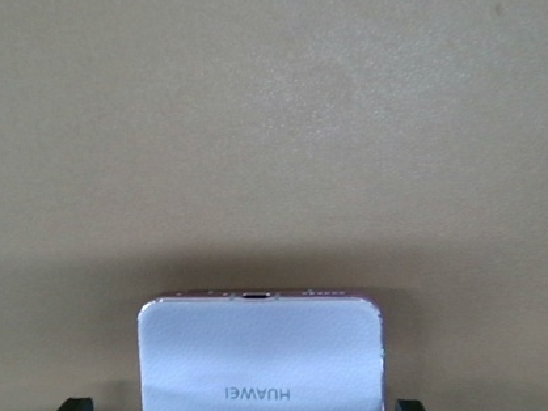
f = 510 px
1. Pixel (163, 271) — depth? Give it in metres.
Roughly 0.17 m.
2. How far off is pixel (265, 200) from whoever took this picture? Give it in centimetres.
Roughly 16 cm.
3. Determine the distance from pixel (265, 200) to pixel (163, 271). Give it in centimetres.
Roughly 4 cm.
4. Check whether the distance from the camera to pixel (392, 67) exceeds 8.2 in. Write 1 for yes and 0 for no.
0
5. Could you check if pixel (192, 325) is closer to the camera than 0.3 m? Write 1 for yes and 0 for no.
1
